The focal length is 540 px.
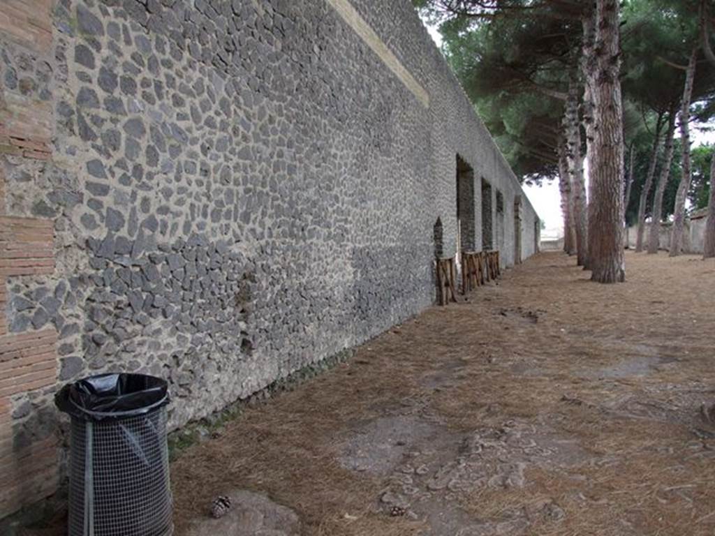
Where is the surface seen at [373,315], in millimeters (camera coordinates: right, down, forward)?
(212, 644, 7289)

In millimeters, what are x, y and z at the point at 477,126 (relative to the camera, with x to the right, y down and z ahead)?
(3508, -4143, 15859)

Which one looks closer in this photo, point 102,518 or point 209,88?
point 102,518

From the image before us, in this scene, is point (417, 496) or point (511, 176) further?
point (511, 176)

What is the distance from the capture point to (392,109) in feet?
26.6

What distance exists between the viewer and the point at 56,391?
8.72 feet

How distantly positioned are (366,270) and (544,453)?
13.5 feet

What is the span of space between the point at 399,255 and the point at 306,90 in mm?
3642

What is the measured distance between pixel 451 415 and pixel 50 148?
3111 mm

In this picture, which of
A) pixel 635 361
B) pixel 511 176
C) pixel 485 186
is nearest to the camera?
pixel 635 361

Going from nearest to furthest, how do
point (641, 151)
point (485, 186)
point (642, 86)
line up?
point (485, 186) < point (642, 86) < point (641, 151)

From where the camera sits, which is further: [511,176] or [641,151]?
[641,151]

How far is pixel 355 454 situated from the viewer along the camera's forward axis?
135 inches

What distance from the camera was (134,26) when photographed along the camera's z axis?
127 inches

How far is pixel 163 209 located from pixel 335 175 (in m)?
2.86

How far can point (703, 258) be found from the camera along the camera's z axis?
18281mm

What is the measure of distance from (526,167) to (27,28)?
121 ft

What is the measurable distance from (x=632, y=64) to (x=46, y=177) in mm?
21669

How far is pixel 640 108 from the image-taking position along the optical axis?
941 inches

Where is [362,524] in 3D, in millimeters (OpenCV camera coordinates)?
(22, 1222, 2578)

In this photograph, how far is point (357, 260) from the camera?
22.1 feet

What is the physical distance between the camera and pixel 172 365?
11.6 feet

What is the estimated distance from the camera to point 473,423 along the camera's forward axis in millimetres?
3836
